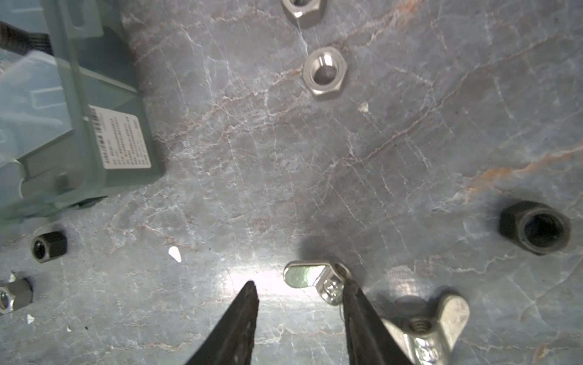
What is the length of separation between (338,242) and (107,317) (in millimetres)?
201

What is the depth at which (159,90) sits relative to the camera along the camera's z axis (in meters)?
0.152

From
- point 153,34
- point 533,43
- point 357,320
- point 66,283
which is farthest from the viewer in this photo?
point 66,283

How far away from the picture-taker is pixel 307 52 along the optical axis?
0.419ft

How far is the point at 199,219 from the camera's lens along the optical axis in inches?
5.84

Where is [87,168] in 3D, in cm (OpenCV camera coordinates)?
(-10.9, -0.3, 10.5)

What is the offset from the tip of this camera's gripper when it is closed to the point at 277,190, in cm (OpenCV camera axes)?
(-1.3, -4.1, 4.0)

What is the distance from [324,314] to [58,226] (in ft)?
0.773

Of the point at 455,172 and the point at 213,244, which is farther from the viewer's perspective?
the point at 213,244

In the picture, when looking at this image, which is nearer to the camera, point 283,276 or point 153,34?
point 283,276

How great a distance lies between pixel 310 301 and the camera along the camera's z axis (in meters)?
0.132

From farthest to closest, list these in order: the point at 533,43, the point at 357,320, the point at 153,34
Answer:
the point at 153,34 → the point at 533,43 → the point at 357,320

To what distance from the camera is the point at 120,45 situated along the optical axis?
0.143m

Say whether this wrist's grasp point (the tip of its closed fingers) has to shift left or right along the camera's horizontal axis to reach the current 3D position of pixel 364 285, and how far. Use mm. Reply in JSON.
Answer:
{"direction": "right", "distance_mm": 40}

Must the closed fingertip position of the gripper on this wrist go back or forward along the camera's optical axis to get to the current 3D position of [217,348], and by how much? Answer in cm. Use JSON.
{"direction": "back", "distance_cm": 3.6}

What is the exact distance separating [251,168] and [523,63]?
0.157m

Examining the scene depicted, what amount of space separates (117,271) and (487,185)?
0.262 metres

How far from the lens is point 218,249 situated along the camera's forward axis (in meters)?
0.146

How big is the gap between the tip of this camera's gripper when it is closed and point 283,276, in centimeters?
3.1

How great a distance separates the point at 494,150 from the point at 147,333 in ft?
0.862

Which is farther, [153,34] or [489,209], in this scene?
[153,34]

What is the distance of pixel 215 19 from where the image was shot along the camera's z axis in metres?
0.141

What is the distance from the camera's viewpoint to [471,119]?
0.110 m

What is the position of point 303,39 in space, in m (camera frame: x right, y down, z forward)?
(0.002, -0.079, 0.128)

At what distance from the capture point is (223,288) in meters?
0.146

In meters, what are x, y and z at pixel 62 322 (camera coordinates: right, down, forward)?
(-0.210, 0.121, 0.182)
